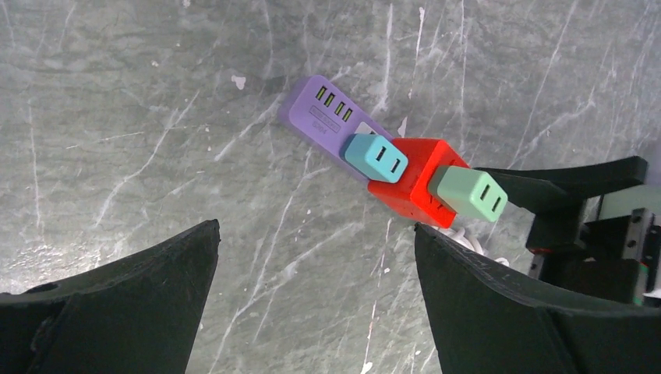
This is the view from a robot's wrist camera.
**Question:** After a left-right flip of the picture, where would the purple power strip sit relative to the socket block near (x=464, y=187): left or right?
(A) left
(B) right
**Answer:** (B)

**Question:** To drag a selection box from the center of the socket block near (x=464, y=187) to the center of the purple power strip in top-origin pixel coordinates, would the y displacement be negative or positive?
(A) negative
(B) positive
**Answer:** (A)

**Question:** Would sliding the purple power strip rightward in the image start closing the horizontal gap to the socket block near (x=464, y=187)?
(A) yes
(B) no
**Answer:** (A)

